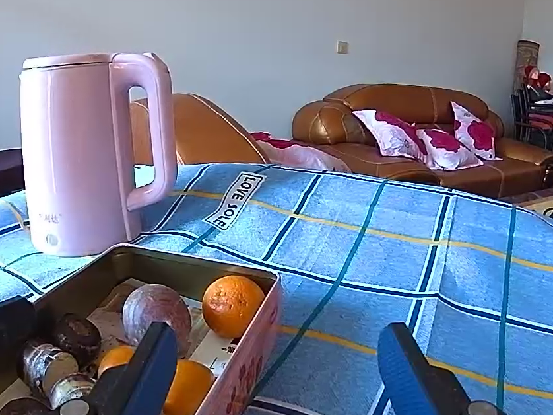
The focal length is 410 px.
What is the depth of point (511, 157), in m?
2.826
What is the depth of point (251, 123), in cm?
252.0
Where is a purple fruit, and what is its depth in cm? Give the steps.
Pixel: (151, 304)
Endpoints: (122, 309), (191, 325)
Span in pixels = √((191 - 122)² + (325 - 309)²) = 71 px
Real span ≈ 4.6 cm
Distance from the camera = focal length × real span / span in pixels = 410 × 4.6 / 71 = 26.6 cm
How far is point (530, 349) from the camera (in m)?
0.262
